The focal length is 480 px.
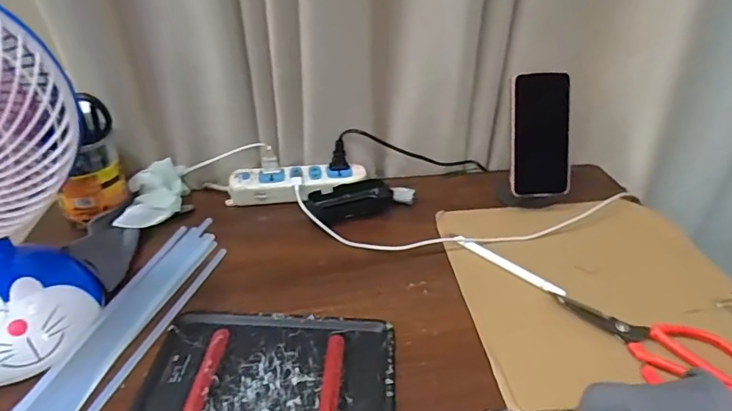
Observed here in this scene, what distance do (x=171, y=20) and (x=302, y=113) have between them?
190mm

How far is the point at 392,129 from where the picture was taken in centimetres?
67.7

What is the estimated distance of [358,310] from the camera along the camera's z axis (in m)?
0.494

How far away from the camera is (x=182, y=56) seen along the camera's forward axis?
22.63 inches

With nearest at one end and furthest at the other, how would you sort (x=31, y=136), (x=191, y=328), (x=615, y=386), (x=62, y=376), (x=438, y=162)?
1. (x=615, y=386)
2. (x=31, y=136)
3. (x=62, y=376)
4. (x=191, y=328)
5. (x=438, y=162)

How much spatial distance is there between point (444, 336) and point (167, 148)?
0.442m

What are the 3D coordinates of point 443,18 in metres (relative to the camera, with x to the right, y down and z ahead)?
(0.093, -0.226, 0.579)

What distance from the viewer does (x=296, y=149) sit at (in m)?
0.674

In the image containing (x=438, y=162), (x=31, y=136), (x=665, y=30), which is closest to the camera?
(x=31, y=136)

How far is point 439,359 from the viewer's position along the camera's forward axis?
445 mm

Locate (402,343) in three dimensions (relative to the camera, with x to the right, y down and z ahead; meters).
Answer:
(0.035, 0.132, 0.461)

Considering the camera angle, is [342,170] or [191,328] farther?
[342,170]

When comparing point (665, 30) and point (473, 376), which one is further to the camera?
point (665, 30)

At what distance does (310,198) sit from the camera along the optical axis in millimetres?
627

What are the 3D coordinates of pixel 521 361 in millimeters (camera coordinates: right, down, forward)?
(139, 139, 434)

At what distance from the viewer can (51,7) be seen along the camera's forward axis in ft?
1.686

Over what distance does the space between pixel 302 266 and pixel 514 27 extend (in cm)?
39.5

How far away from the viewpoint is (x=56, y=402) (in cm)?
39.4

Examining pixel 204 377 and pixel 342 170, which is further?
pixel 342 170

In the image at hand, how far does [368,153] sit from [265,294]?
0.282 m

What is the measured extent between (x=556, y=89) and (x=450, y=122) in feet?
0.462

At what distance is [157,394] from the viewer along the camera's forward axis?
0.405 meters

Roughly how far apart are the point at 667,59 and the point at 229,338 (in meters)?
0.598
